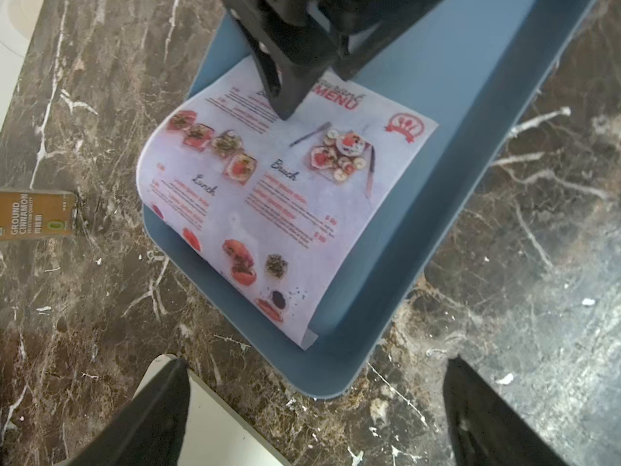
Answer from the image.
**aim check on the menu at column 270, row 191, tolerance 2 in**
Yes.

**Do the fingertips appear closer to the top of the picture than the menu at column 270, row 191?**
No.

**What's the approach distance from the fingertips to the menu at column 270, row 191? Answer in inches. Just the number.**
3.6

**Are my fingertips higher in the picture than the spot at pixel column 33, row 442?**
Yes.

